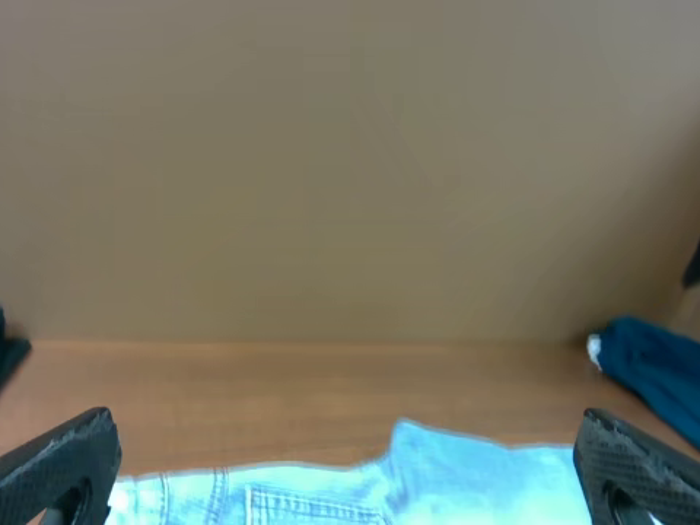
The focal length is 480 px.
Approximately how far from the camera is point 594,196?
745 mm

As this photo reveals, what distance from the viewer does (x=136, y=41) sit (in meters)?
0.473

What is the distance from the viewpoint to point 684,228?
843 mm

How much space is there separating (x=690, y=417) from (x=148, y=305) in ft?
2.425

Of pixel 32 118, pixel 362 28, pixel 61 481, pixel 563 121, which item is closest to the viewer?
pixel 61 481

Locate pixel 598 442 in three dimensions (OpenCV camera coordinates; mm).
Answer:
(46, 33, 87)

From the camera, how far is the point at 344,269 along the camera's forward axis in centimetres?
65.5

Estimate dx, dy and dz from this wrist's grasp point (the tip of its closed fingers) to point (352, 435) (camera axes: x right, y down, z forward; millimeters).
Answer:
(3, 147, 400)

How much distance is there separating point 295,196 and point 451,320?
0.333m

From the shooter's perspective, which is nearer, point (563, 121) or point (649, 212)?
point (563, 121)

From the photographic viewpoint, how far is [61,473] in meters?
0.077

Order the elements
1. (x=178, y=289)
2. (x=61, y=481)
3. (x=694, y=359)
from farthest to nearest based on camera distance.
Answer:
1. (x=694, y=359)
2. (x=178, y=289)
3. (x=61, y=481)

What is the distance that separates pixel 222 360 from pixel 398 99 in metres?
0.390

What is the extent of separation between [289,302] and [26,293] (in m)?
0.307

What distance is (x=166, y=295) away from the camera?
58.9 centimetres

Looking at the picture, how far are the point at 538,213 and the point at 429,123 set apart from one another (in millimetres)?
245

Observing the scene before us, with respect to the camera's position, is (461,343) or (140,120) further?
(461,343)

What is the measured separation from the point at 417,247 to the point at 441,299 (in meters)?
0.106

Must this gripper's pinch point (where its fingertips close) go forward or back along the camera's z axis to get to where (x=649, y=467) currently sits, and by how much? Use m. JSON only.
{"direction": "back", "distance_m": 0.023}

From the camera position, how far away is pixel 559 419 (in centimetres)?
60.9

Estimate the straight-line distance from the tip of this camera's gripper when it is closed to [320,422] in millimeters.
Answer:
436

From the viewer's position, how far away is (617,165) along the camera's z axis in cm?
73.5

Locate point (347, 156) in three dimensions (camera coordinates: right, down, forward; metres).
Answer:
(-0.003, -0.131, 0.590)

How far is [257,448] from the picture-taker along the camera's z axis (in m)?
0.447

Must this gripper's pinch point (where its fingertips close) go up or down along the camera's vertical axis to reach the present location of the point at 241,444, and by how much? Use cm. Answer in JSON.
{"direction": "down", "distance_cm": 13.8}

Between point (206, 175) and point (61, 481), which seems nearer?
point (61, 481)

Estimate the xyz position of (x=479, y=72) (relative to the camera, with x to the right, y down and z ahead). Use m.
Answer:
(0.163, -0.241, 0.597)
